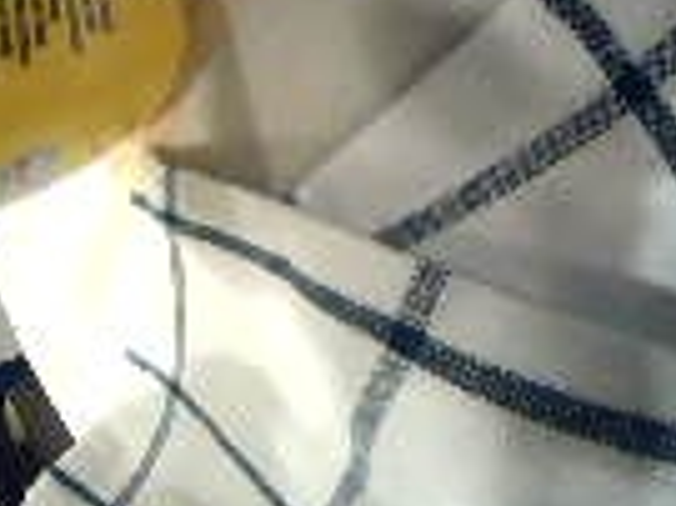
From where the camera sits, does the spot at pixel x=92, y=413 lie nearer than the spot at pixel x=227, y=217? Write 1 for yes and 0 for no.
0

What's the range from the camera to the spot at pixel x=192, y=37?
About 0.072 m from the camera.

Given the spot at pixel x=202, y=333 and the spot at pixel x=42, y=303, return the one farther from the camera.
Farther: the spot at pixel x=42, y=303

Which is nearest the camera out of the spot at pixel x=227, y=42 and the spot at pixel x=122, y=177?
Should be the spot at pixel x=227, y=42.

